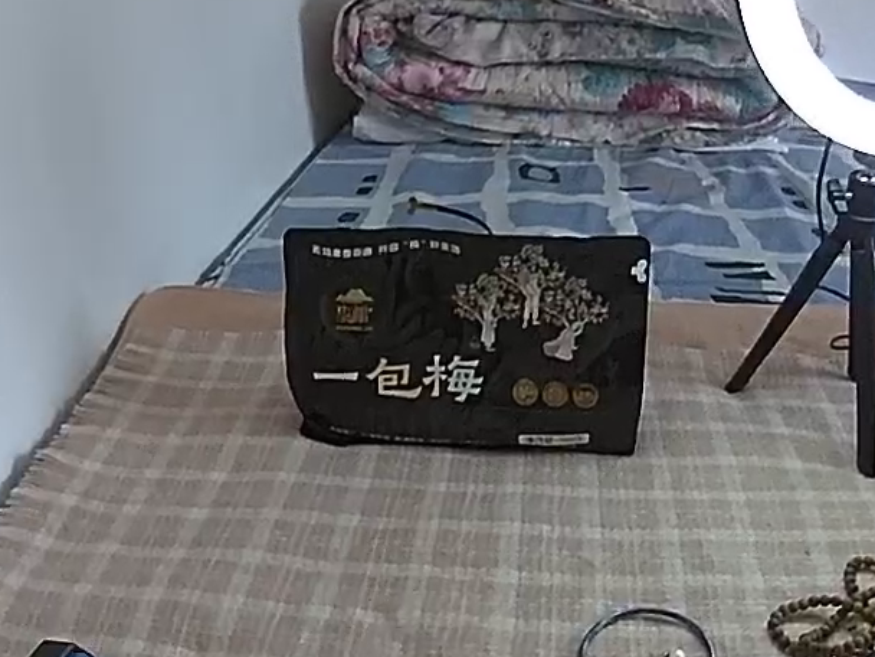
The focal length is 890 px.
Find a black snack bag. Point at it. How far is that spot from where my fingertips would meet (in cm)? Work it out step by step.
Where the fingertips would meet: pixel (460, 636), depth ≈ 13.1 cm
Black snack bag: pixel (415, 336), depth ≈ 58.2 cm
Forward = object depth - fingertip depth = 58.2 - 13.1 = 45.1 cm
Right of the fingertips ≈ -3.0 cm
Down from the fingertips ≈ -8.0 cm
Total distance = √(forward² + right² + down²) = √(45.1² + (-3.0)² + (-8.0)²) = 45.9 cm
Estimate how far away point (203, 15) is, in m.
0.868
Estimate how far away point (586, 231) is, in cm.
100.3
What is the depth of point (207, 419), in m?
0.634
